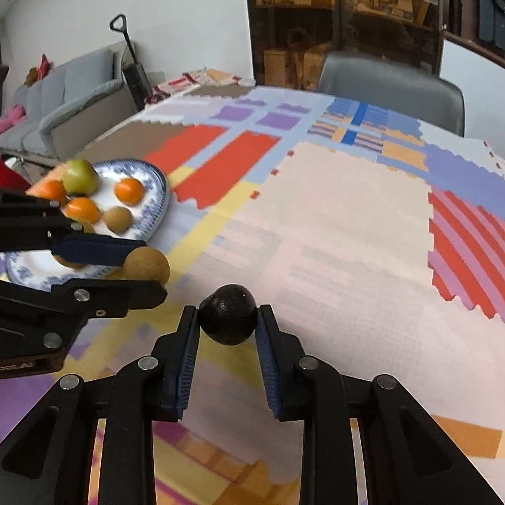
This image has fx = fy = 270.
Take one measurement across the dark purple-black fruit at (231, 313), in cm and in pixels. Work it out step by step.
Actual span ≈ 2.6 cm
Endpoints: (206, 334), (253, 297)
Apparent span = √((253 - 206)² + (334 - 297)²) = 60 px
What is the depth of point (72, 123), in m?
1.488
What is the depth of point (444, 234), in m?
0.209
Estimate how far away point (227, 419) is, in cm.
13.5
